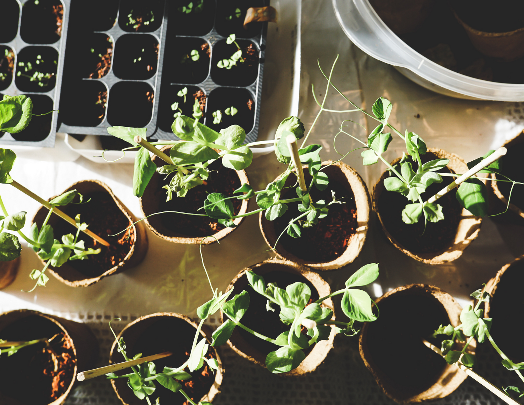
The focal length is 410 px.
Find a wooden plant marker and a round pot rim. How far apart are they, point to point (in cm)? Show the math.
Wooden plant marker: at (118, 366), depth ≈ 25.6 cm
Round pot rim: at (446, 369), depth ≈ 30.8 cm
Difference across the image ≈ 23.0 cm
Depth difference = 30.8 - 25.6 = 5.2 cm
Straight-line distance = √(difference across the image² + depth difference²) = √(23.0² + 5.2²) = 23.6 cm
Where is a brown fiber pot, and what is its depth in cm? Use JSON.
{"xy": [408, 345], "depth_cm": 32.9}
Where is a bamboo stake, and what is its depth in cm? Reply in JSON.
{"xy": [56, 211], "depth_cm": 27.3}
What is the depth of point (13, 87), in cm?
34.9
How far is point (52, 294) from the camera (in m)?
0.362
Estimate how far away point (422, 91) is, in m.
0.376
